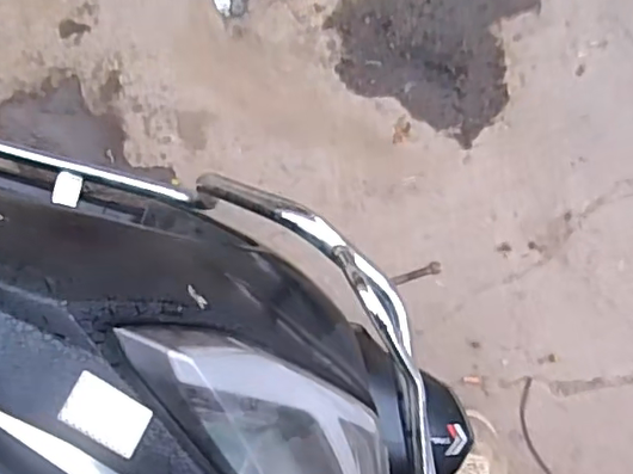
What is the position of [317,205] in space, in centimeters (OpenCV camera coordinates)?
(-0.6, -5.0, 117.4)

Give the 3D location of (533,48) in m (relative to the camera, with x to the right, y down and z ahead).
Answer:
(0.331, -0.295, 1.172)

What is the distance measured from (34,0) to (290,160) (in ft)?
1.665

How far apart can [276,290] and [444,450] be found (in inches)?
12.77

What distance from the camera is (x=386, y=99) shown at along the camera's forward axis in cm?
117.1

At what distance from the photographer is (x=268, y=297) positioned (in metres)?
0.571

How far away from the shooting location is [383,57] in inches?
46.00

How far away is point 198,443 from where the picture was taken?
41.7cm

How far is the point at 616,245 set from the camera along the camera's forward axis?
1185 millimetres

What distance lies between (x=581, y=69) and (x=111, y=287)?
97.6cm

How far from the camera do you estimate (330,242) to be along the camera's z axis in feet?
1.949

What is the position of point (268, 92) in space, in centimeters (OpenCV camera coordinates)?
(-8.6, -23.7, 116.5)

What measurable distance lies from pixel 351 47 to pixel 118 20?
387mm

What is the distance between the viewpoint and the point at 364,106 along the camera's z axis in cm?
117.0

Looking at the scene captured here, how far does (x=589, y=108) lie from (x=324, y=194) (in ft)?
1.409

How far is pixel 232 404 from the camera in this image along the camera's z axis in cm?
43.2

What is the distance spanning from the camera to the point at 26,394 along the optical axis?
355 mm

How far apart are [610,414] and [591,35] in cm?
60.0
